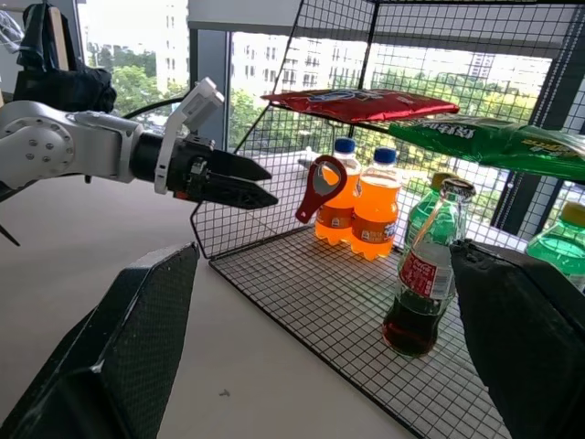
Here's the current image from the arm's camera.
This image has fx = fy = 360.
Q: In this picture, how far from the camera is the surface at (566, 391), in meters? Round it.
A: 0.06
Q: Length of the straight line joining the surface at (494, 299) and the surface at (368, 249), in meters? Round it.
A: 0.42
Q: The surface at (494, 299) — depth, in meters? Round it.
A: 0.08
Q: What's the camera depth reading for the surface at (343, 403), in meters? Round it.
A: 0.30
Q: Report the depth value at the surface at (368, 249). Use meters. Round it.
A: 0.49
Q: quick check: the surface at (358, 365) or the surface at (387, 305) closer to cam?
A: surface at (358, 365)
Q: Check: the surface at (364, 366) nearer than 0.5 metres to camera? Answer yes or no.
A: yes
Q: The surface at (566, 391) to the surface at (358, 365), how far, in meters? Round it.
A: 0.30
